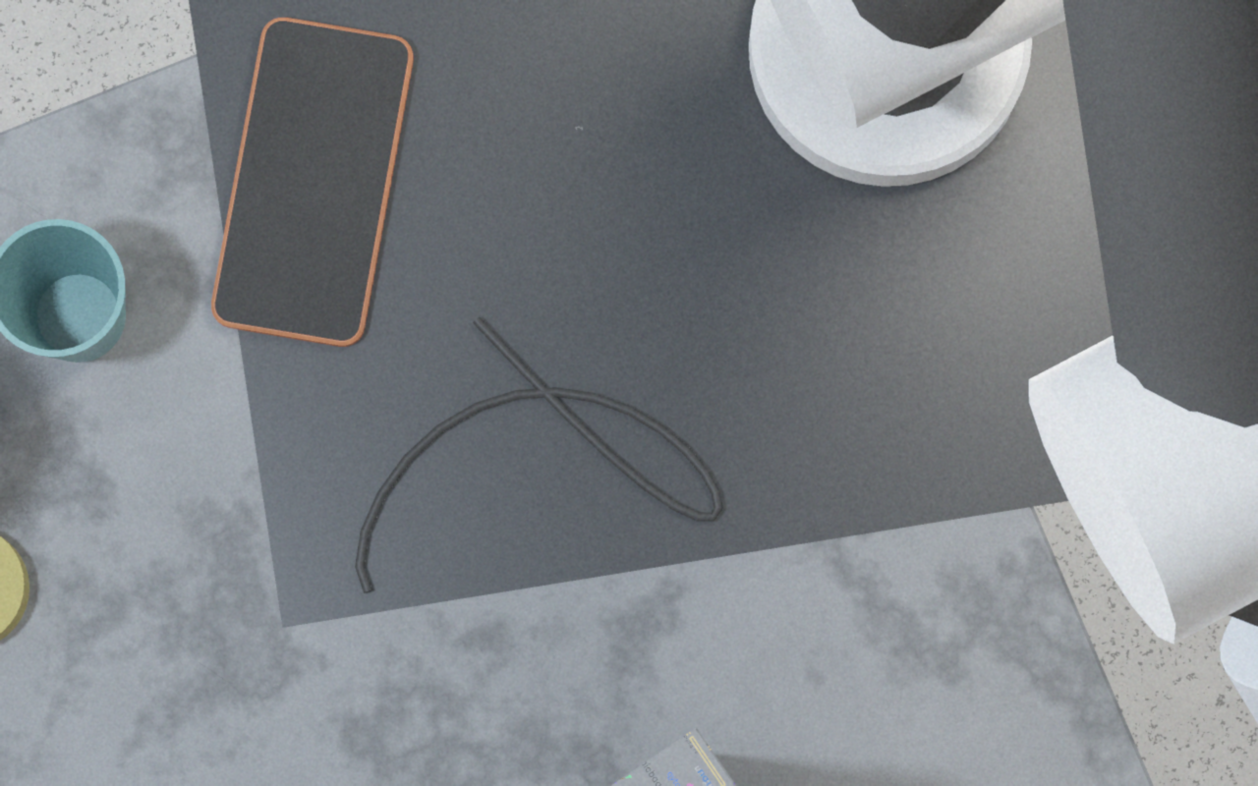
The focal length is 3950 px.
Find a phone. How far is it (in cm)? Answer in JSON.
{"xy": [312, 182], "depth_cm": 194.8}
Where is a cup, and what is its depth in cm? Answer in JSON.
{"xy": [61, 291], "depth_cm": 194.4}
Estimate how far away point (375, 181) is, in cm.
194.8
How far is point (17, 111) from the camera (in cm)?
265.1
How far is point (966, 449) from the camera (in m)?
1.94
